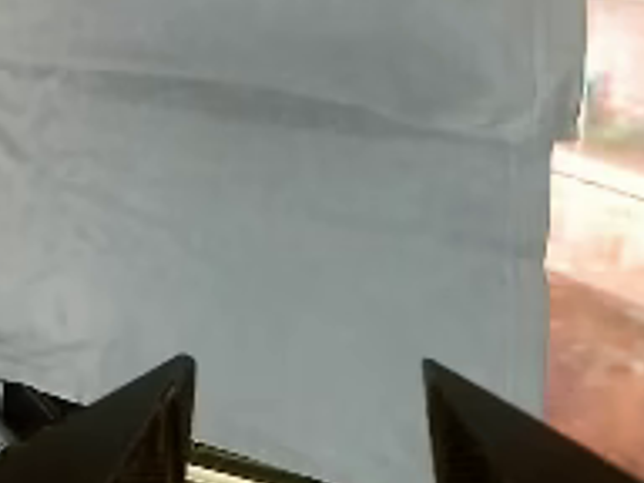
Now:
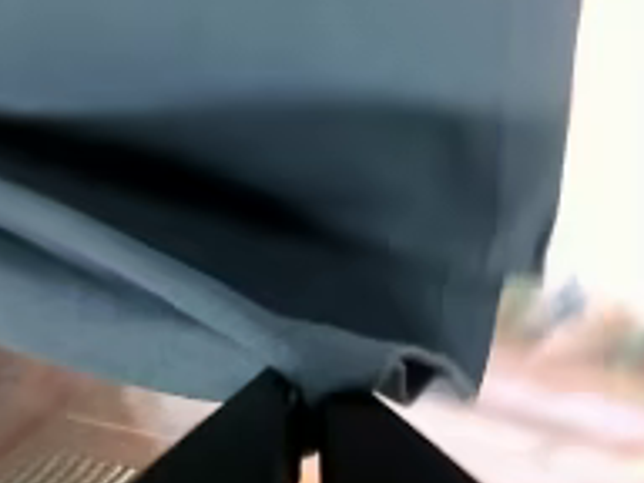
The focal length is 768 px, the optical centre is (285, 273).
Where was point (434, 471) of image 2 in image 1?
on the gripper
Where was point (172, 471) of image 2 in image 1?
on the gripper
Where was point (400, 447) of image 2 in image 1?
on the gripper
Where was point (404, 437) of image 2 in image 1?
on the gripper
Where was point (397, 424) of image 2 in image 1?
on the gripper
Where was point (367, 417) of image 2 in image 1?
on the gripper
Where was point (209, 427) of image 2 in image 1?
on the gripper
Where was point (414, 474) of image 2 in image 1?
on the gripper
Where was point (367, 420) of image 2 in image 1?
on the gripper
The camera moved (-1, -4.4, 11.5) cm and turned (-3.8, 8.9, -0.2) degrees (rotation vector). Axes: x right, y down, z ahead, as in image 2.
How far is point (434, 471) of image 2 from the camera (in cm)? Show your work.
In image 1: it moves with the camera, so can't triangulate
Depth ≈ 11.0 cm
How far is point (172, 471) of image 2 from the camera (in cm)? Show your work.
In image 1: it moves with the camera, so can't triangulate
Depth ≈ 11.1 cm
